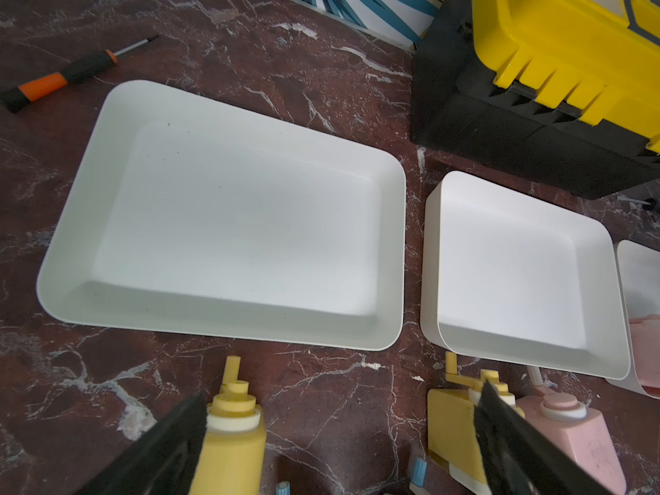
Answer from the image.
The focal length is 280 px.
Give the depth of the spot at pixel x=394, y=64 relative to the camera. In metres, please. 0.382 metres.
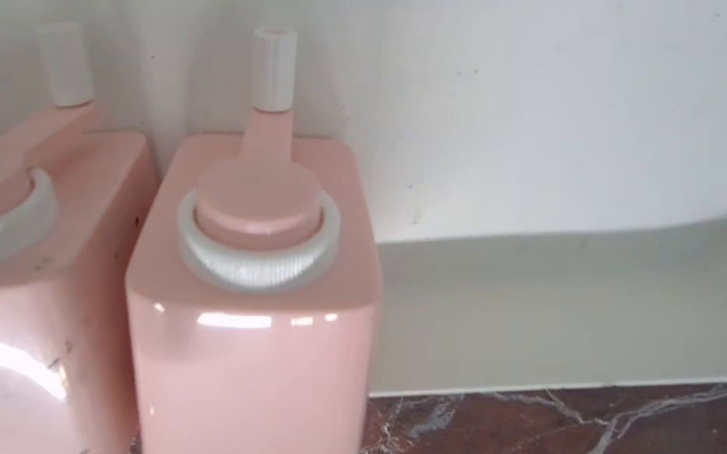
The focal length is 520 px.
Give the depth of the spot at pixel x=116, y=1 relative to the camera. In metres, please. 0.137 metres.
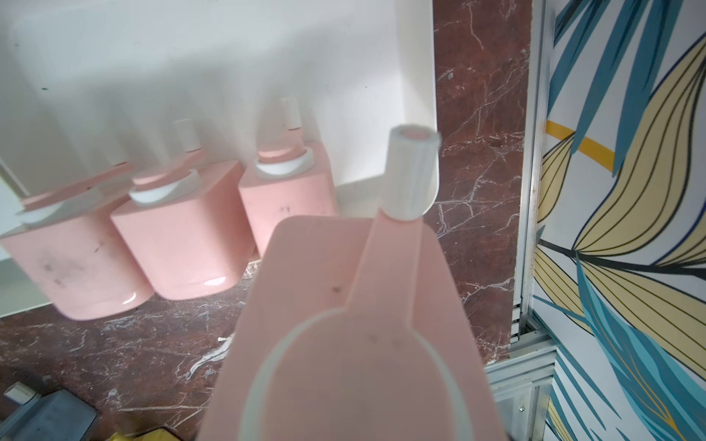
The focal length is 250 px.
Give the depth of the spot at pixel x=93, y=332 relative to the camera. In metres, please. 0.257 metres.
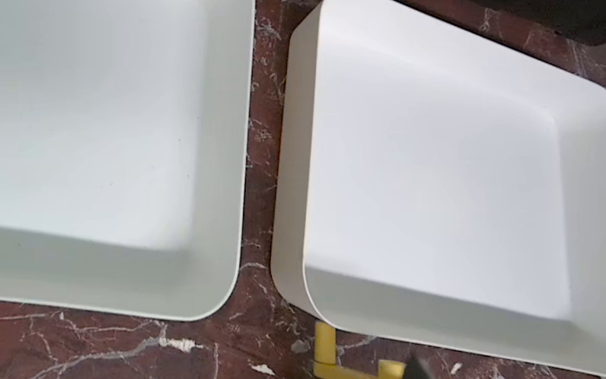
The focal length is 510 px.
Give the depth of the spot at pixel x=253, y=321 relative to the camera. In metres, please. 0.310 metres.
